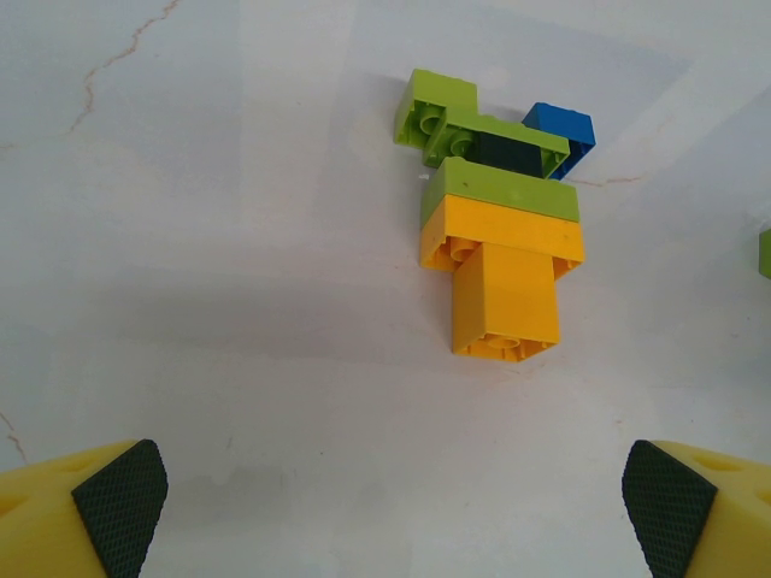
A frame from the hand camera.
Relative to the blue brick located at x=561, y=125, is the camera's pointing error a rightward one?
(A) yes
(B) no
Answer:
B
To centre the blue brick located at x=561, y=125, which direction would be counterproductive to pan, left or right?
(A) right
(B) left
Answer:
B
Gust hitting the partly built lego carrot located at x=504, y=271 on its centre-facing side: would it move right or left in the photo?
(A) left
(B) right
Answer:
B
Facing the same way as the lens, would the partly built lego carrot located at x=504, y=271 be off to your right or left?
(A) right
(B) left
Answer:
A
